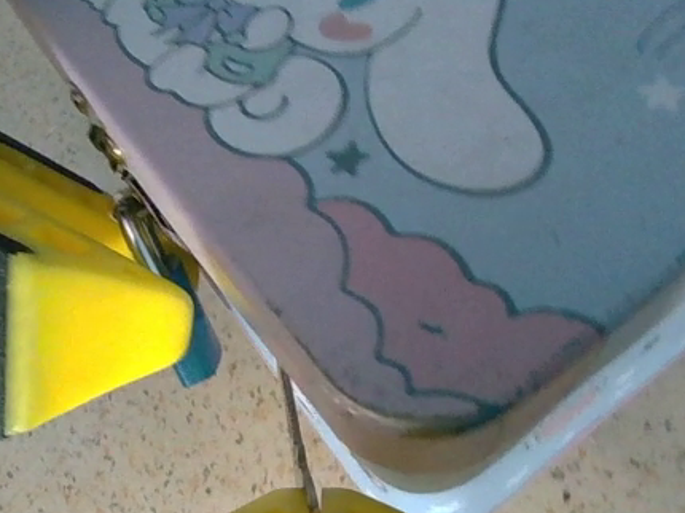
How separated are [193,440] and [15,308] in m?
0.133

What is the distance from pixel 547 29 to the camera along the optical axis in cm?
9.2

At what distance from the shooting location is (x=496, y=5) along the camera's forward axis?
0.093 metres

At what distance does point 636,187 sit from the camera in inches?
3.03

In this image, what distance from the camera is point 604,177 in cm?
7.8

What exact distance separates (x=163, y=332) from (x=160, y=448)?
4.69 inches

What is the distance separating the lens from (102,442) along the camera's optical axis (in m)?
0.237

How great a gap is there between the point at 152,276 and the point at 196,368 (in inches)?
0.97

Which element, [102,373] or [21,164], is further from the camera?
[21,164]

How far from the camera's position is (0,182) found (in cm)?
13.5

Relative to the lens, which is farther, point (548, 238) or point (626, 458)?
point (626, 458)

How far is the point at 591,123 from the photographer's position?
0.270 feet

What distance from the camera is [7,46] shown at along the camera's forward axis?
35.8 cm

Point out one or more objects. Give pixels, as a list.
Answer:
- thin key (295, 437)

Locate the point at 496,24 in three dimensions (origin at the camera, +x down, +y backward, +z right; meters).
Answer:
(-0.033, -0.092, 0.022)

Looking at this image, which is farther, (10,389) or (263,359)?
(263,359)

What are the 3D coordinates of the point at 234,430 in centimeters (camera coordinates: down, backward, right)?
(6.1, -21.2, -3.7)
